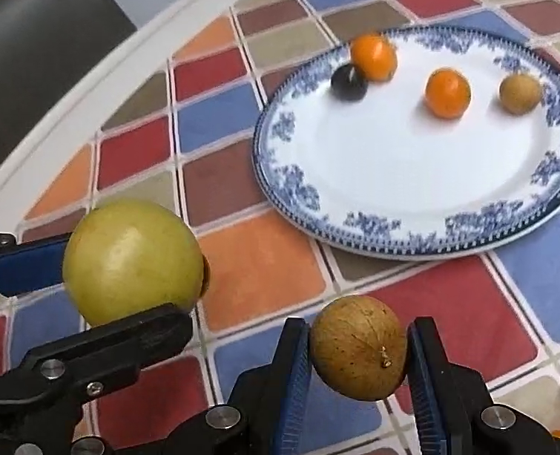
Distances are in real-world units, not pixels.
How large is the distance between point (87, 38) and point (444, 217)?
2.673 ft

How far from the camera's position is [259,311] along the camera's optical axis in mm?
237

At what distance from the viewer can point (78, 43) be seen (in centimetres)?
77.9

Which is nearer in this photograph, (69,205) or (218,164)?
(218,164)

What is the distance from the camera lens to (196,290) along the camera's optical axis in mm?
151

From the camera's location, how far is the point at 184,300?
0.147 m

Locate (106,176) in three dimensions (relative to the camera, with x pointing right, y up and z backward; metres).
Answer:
(-0.142, 0.040, -0.352)

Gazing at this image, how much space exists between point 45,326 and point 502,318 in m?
0.276

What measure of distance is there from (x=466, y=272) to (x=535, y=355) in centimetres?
5.6

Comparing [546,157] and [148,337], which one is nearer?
[148,337]

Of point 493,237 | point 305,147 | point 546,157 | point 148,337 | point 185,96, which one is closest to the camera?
point 148,337

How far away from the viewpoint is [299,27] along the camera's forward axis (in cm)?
41.3

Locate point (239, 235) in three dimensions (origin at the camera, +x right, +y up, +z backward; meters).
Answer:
(-0.024, -0.005, -0.272)

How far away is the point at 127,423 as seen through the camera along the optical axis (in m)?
0.218

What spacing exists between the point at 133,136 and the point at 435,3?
306 mm

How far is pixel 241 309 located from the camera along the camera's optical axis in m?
0.241

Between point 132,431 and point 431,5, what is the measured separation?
1.379 feet

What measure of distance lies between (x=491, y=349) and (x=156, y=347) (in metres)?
0.145

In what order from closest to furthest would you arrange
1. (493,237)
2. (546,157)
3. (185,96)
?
(493,237)
(546,157)
(185,96)

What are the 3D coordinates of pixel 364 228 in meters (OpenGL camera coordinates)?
(0.044, -0.001, -0.235)

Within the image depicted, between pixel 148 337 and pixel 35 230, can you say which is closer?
pixel 148 337

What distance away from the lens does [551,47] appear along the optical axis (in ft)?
0.992

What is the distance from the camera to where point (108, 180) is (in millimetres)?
348
